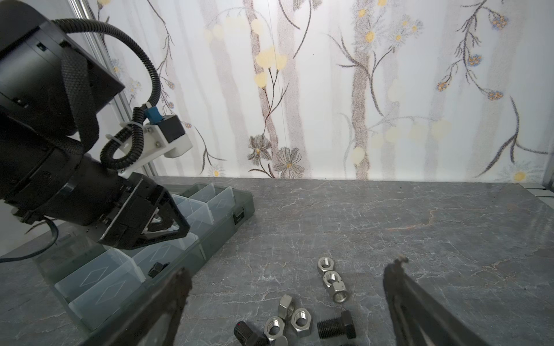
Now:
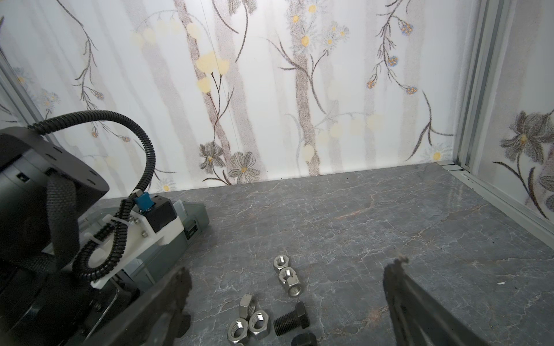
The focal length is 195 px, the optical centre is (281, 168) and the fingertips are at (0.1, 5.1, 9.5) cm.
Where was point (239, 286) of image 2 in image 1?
[282, 279]
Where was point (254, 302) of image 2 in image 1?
[293, 304]
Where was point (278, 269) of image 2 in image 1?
[323, 271]
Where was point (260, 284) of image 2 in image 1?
[302, 281]
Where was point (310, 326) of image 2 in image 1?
[356, 338]
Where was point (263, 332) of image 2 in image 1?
[305, 331]
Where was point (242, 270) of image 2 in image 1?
[285, 264]
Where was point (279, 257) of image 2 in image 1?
[323, 258]
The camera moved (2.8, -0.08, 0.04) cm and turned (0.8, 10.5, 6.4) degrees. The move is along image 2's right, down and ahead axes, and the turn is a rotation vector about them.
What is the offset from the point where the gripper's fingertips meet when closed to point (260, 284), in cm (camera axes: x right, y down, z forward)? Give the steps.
Same point in image 1: (302, 281)
Lens distortion: small
With the camera's turn undone = (302, 281) rotated by (-0.8, -10.5, -6.4) degrees = (279, 283)
Parallax in x = 279 - 260 = 19 px
Pixels from centre = 279 - 281 = -2 px
Depth = (focal length * move right - pixels from centre * move ahead) / parallax = (195 * 2.8 - (-2) * 0.04) / 19 = (546 - (-0.08)) / 19 = 546.08 / 19 = 28.7 cm
Right of the camera ~ -3.2 cm
Down from the camera ~ 16.0 cm
Offset = (right, down, depth) - fingertips = (-3.2, 16.0, 28.7) - (0.1, 5.1, 9.5) = (-3.3, 10.9, 19.2) cm
Would closing now pinch that exact spot? no
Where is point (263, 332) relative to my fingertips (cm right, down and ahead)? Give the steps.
Same point in image 1: (305, 331)
Lens distortion: small
With the camera's turn undone = (305, 331) rotated by (-0.8, -10.5, -6.4) degrees = (287, 332)
Parallax in x = 287 - 263 = 24 px
Pixels from centre = 287 - 281 = 6 px
Depth = (focal length * move right - pixels from centre * move ahead) / parallax = (195 * 2.8 - 6 * 0.04) / 24 = (546 - 0.24) / 24 = 545.76 / 24 = 22.7 cm
Right of the camera ~ -2.2 cm
Down from the camera ~ 17.9 cm
Offset = (right, down, depth) - fingertips = (-2.2, 17.9, 22.7) - (0.1, 5.1, 9.5) = (-2.3, 12.8, 13.2) cm
Would closing now pinch that exact spot? no
